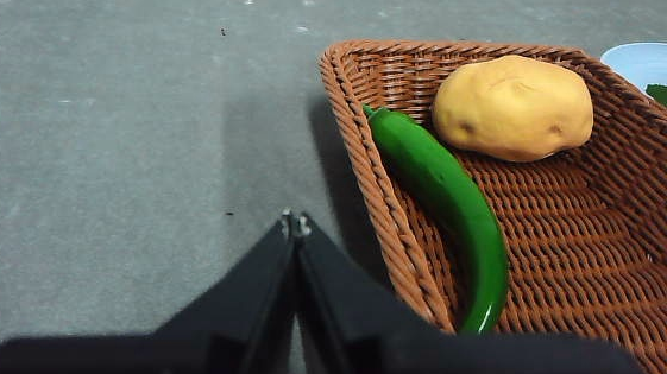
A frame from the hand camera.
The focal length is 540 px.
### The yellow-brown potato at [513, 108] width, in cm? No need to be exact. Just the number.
6

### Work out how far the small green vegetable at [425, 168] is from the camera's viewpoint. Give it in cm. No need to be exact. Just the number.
29

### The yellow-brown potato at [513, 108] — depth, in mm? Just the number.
311

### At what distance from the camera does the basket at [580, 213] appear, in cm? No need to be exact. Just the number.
31

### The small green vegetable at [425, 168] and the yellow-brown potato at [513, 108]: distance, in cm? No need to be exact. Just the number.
7

